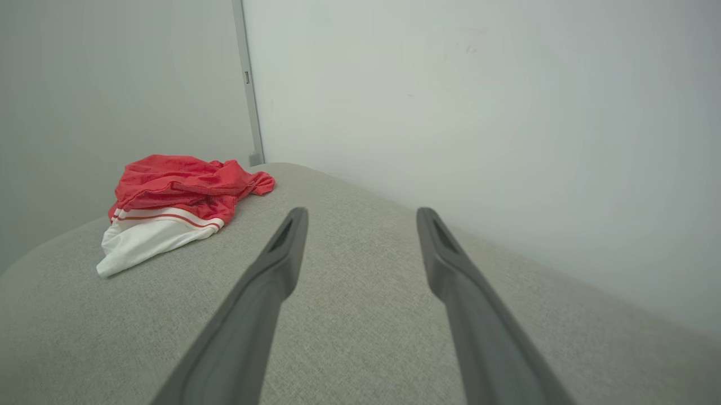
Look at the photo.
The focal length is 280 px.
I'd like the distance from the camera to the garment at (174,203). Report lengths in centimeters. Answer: 36.4 cm
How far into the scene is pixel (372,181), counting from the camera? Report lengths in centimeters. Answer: 73.0 cm
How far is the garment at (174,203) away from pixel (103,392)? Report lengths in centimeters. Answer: 21.9 cm
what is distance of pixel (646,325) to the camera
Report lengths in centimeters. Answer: 28.6 cm
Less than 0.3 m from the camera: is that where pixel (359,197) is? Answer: no
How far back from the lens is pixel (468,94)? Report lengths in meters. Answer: 0.500 m
